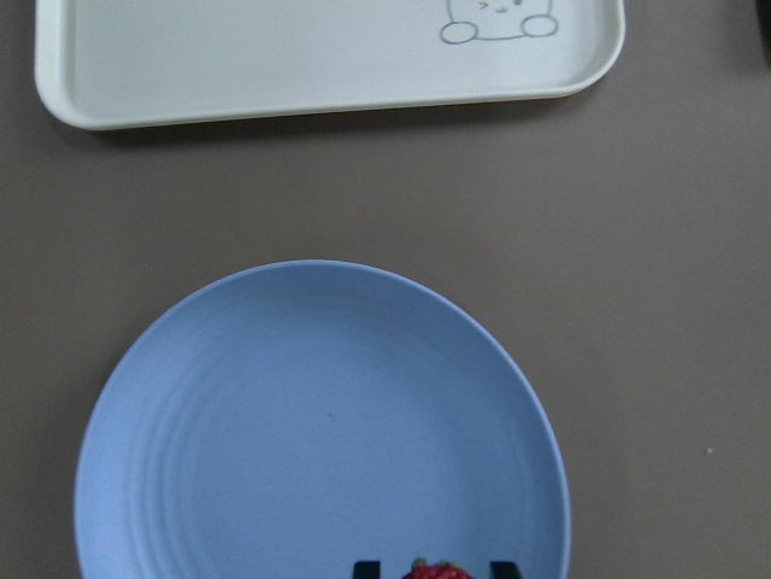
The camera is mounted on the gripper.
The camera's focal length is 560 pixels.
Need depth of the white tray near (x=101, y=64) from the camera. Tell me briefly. It's 30.6 centimetres away.
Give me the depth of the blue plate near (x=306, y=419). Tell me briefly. 27.5 centimetres or so.
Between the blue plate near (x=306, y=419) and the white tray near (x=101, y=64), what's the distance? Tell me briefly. The distance is about 22.3 centimetres.
